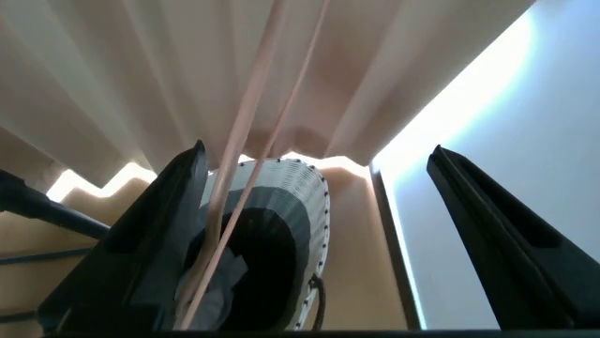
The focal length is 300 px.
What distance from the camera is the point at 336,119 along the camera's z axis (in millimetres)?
858

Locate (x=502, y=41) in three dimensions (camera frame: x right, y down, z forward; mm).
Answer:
(386, -241, 559)

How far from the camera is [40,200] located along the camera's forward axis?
0.32m

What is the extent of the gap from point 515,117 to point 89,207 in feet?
3.74

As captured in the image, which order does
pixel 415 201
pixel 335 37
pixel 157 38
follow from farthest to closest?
1. pixel 415 201
2. pixel 335 37
3. pixel 157 38

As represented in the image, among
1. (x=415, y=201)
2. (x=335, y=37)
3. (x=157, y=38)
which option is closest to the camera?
(x=157, y=38)

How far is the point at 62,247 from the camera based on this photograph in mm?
883

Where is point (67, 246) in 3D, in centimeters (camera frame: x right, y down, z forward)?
(-68.5, 22.9, 88.7)

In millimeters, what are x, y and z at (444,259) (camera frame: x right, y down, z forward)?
(401, 244, 814)

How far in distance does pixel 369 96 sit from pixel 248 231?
0.53 metres

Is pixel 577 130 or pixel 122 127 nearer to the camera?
pixel 577 130

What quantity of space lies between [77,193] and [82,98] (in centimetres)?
54.1

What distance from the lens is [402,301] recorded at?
1.00 m

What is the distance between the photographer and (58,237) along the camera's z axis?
2.927 ft

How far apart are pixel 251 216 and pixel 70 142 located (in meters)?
0.48

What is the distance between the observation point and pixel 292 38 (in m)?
0.52

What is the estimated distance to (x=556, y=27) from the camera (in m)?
0.47

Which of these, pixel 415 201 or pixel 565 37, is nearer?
pixel 565 37

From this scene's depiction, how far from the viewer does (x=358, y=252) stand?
3.444ft

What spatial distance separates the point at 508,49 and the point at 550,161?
8.53 inches

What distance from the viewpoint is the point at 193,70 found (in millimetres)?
527

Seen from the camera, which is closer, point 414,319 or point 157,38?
point 157,38

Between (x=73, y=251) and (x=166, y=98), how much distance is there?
0.64 meters
